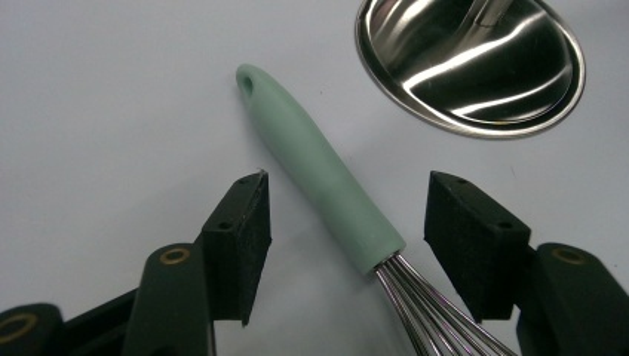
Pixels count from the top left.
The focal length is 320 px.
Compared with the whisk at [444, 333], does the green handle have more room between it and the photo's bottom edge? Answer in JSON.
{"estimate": "yes"}

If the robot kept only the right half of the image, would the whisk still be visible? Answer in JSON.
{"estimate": "yes"}

